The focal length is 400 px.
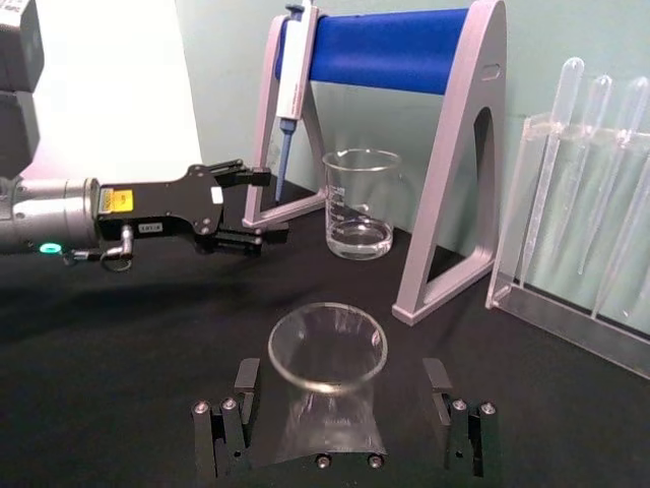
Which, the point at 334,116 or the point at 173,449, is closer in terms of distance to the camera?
the point at 173,449

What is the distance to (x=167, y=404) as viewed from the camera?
1.000ft

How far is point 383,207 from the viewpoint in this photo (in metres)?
0.473

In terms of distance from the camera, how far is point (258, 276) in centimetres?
46.6

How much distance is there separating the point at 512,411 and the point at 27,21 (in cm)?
39.6

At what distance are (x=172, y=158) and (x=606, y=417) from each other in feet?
3.325

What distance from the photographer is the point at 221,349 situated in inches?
14.08

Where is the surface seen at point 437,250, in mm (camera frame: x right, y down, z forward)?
(148, 8, 518)

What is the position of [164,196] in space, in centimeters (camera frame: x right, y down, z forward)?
(-13.1, -3.9, 32.9)

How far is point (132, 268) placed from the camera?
0.482 metres

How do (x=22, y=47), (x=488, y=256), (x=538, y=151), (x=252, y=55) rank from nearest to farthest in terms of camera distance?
(x=22, y=47) → (x=538, y=151) → (x=488, y=256) → (x=252, y=55)

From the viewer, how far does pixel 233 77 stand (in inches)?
31.91

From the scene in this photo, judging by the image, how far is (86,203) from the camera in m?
0.299

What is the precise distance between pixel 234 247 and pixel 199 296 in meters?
0.129

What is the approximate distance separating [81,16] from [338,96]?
605 millimetres

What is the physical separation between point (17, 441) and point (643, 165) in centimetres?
52.6

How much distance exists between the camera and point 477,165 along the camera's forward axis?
0.402m

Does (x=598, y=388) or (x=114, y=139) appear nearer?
(x=598, y=388)

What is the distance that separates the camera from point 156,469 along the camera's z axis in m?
0.258

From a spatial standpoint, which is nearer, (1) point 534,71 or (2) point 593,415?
(2) point 593,415

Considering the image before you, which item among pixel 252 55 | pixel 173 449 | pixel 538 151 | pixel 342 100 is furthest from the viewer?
pixel 252 55

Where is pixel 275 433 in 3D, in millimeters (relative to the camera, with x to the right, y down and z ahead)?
(-33, 133, 281)

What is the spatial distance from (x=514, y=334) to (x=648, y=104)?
0.686 feet
